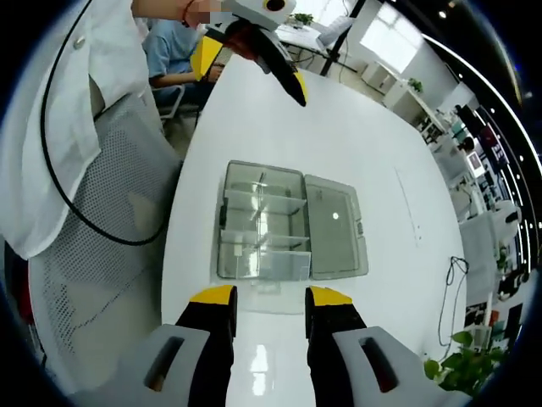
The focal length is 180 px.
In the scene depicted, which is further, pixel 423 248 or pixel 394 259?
pixel 423 248

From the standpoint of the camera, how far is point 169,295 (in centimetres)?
19.2

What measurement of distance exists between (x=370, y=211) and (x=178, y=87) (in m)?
0.962

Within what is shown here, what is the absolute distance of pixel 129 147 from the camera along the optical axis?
6.47 inches

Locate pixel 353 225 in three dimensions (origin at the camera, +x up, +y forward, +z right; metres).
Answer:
(-0.031, 0.292, 0.145)

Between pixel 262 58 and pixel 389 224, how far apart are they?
41.6cm

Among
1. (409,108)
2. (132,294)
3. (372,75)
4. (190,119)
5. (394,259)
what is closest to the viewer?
(132,294)

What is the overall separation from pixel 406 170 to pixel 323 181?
1.437 ft

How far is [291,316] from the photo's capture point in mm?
226

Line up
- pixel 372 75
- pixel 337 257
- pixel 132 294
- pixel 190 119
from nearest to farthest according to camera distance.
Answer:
pixel 132 294 < pixel 337 257 < pixel 190 119 < pixel 372 75

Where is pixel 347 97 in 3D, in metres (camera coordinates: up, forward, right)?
(0.457, 0.590, 0.315)

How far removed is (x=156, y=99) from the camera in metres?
0.680

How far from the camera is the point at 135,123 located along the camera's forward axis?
164 millimetres

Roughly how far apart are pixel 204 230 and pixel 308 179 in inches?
7.09

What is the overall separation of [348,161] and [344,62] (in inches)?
200.68

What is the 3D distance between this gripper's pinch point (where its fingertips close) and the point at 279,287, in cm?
8.3

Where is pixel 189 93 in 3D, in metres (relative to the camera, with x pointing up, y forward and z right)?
(0.596, 0.728, -0.430)

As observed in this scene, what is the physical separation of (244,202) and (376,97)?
447.3 centimetres

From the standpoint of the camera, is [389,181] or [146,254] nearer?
[146,254]

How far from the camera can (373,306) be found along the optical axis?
0.262 meters

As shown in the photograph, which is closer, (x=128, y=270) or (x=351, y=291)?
(x=128, y=270)

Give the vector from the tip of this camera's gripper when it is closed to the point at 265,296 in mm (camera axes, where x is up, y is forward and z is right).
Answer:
(-62, 105, -12)

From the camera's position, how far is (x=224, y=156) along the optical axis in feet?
0.999

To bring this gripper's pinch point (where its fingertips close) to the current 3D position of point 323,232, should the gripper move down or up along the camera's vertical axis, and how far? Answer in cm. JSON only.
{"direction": "up", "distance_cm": 2.3}

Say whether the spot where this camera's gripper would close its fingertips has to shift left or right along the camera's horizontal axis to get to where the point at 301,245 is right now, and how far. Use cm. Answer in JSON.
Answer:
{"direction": "right", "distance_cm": 3.8}

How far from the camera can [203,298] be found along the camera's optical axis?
0.083 metres

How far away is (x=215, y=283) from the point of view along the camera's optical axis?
0.719 ft
